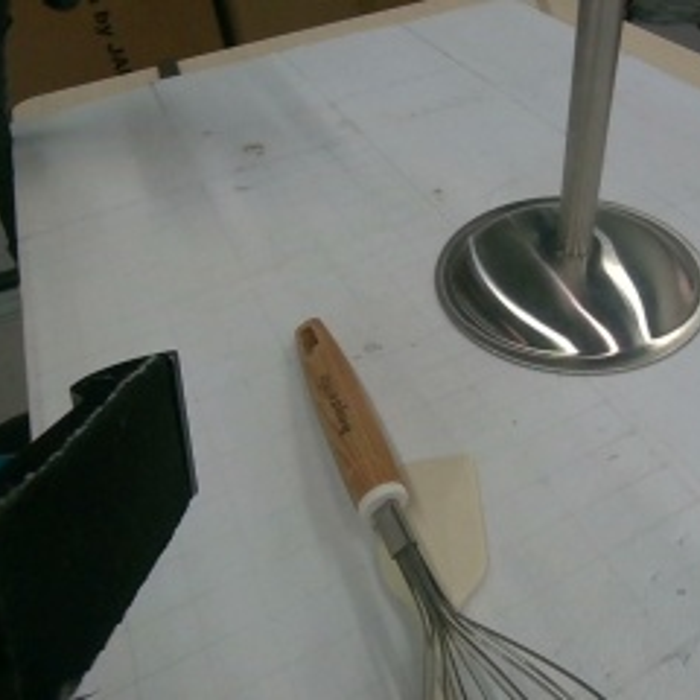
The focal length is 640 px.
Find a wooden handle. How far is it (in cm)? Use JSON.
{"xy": [357, 436], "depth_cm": 25.1}
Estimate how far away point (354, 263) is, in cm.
37.1
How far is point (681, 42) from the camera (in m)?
2.11
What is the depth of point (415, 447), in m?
0.28
